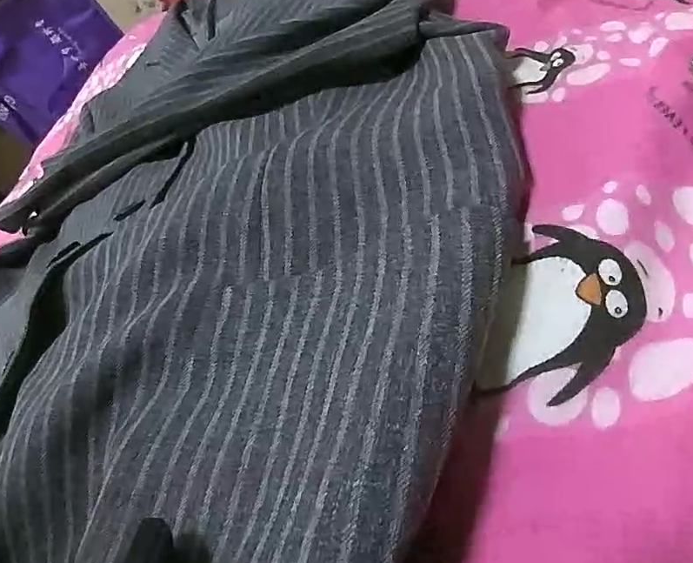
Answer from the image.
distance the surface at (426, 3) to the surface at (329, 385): 22.8 centimetres
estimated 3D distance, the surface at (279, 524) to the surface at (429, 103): 15.4 centimetres
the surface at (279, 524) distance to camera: 10.1 centimetres
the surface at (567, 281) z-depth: 12.9 centimetres
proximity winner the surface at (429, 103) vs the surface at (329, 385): The surface at (329, 385)
